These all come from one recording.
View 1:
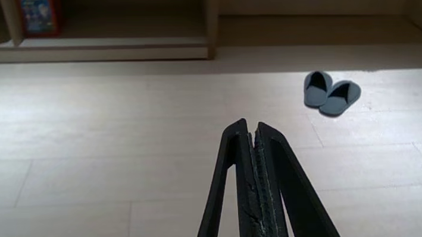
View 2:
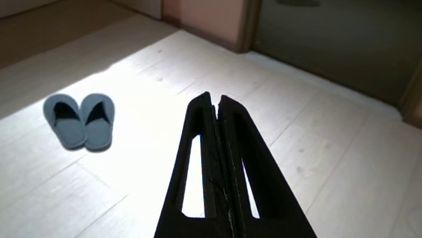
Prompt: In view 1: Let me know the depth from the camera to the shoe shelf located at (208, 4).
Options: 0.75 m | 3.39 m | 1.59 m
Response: 1.59 m

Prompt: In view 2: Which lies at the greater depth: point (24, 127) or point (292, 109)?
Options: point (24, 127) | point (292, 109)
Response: point (292, 109)

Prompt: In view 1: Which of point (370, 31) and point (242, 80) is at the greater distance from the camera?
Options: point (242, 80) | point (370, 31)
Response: point (370, 31)

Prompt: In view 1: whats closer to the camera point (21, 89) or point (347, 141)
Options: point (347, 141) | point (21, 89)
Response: point (347, 141)

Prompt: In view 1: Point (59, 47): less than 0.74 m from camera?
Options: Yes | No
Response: No

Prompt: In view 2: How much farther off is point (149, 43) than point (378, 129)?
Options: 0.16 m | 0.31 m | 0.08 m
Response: 0.31 m

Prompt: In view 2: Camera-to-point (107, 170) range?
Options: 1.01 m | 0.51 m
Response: 1.01 m

